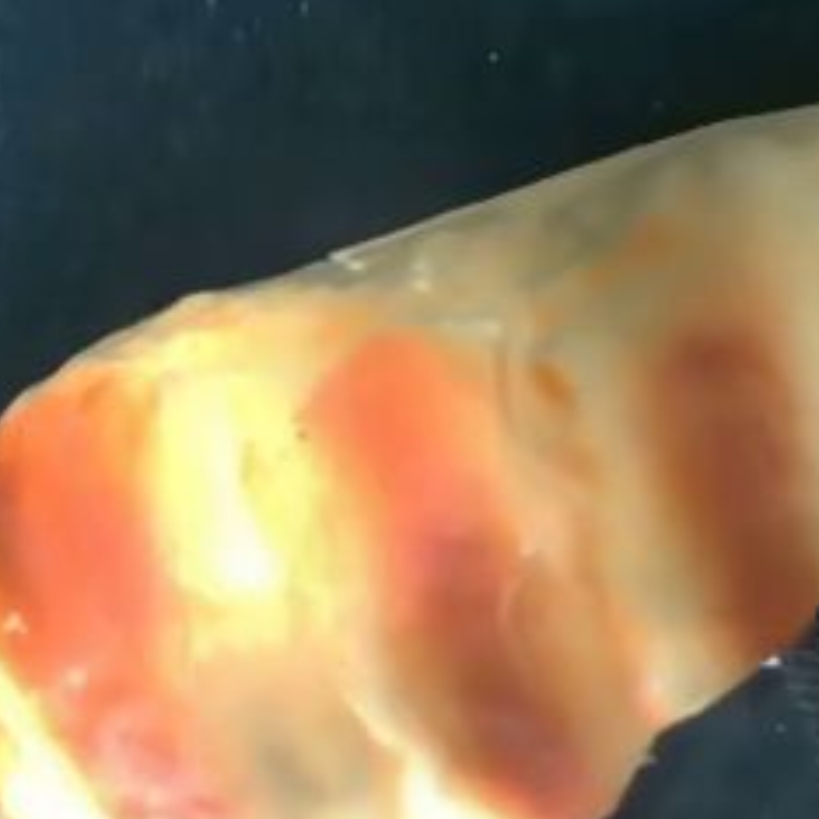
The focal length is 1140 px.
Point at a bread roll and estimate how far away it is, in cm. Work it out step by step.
Pixel: (540, 533)
Edges: (342, 254), (721, 694)
Size in the image = √((721 - 342)² + (694 - 254)²) = 581 px
Physical size ≈ 4.8 cm
Depth = focal length · physical size / size in the image = 1140 · 4.8 / 581 = 9.4 cm
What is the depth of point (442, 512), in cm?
8.7
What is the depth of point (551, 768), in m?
0.09
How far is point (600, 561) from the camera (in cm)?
8.7
